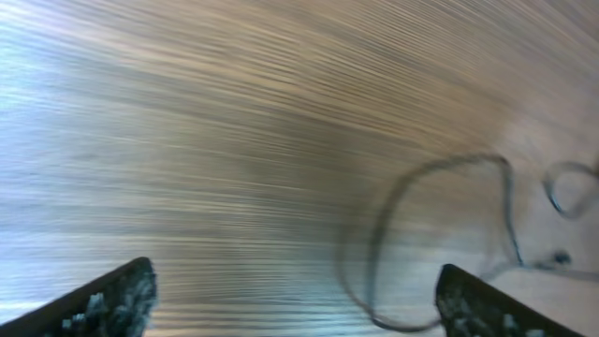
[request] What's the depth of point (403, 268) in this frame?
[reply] 0.236 meters from the camera.
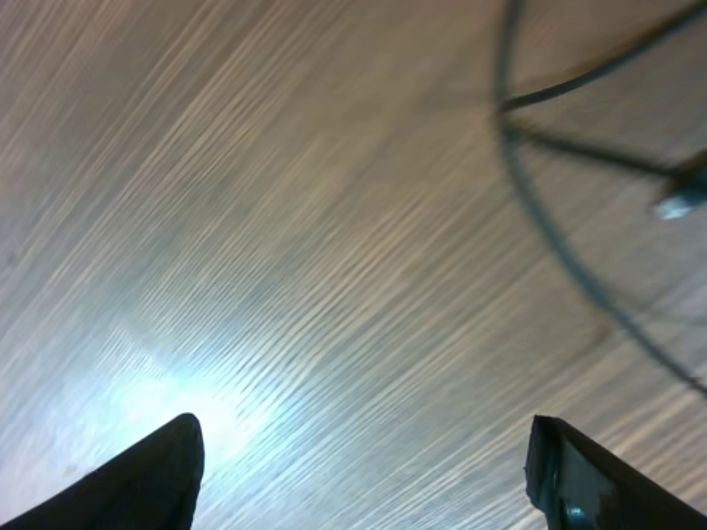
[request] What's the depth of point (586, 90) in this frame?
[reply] 0.195 meters from the camera.
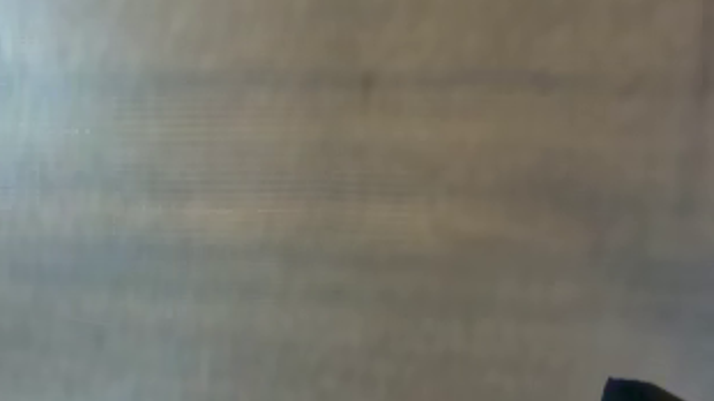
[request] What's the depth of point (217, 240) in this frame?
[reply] 0.252 meters from the camera.
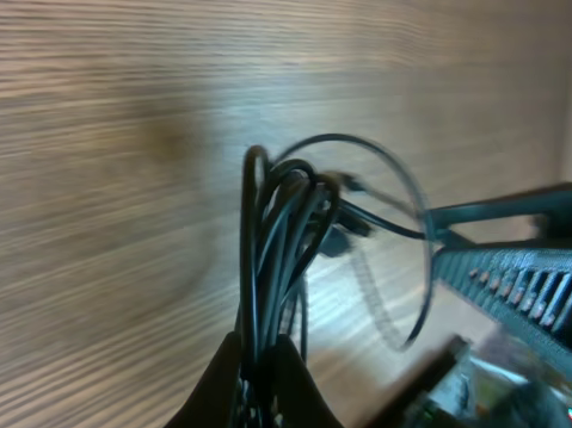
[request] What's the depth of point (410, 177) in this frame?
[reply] 0.381 meters from the camera.
